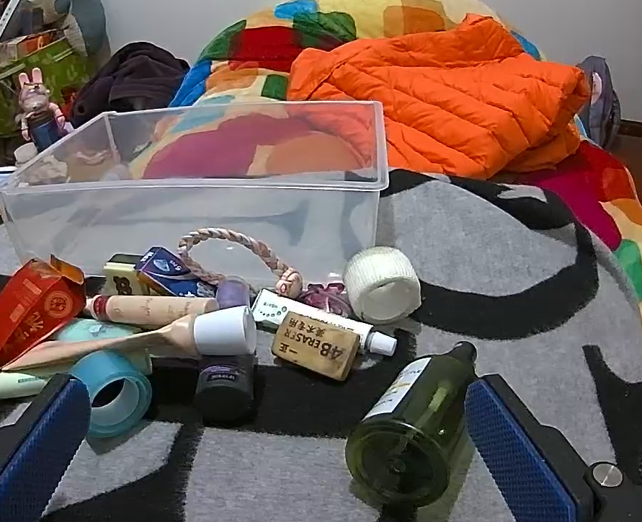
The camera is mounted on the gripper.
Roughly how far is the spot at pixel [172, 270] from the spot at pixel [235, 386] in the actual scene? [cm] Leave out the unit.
9.7
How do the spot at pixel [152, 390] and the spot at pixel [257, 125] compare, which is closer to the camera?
spot at pixel [152, 390]
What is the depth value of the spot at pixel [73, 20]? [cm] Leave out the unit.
147.4
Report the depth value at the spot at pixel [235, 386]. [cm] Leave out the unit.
18.1
